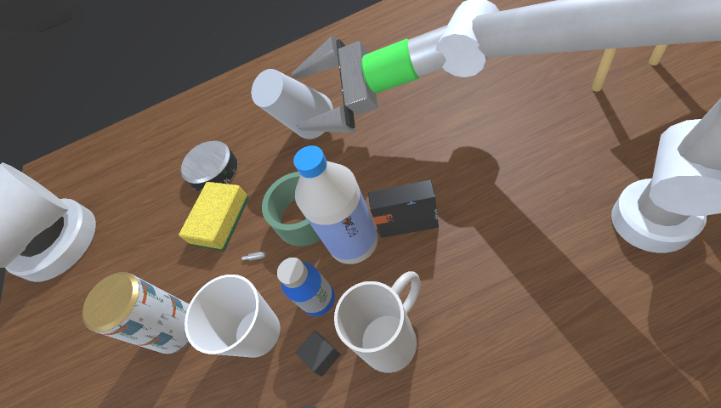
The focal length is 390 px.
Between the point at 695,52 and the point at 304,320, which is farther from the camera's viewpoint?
the point at 695,52

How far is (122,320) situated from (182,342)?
0.336 ft

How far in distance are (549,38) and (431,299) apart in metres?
0.300

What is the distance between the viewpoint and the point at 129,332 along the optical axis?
16.66 inches

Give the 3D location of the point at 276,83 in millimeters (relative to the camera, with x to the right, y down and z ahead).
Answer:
(-113, -162, 527)

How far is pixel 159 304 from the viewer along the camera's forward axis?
1.469 ft

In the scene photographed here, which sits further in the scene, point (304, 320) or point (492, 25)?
point (304, 320)

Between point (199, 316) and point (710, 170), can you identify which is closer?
point (710, 170)

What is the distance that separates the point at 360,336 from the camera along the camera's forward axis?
44.7cm

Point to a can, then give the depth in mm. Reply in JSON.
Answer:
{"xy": [136, 313], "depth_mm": 416}

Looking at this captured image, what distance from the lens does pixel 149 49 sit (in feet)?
7.146

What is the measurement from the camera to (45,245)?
0.597m

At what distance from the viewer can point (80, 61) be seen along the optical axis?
2282 mm

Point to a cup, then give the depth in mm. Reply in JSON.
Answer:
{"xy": [231, 319], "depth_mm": 486}

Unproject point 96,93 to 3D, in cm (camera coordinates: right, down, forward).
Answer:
(-139.1, -58.5, 206.7)

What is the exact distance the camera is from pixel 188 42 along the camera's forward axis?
212.3cm

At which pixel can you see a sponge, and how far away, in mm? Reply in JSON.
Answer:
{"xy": [214, 216], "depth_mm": 562}

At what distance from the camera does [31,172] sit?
0.767 metres

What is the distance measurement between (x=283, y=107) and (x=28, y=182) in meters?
0.396

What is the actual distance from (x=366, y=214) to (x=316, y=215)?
7.7 cm
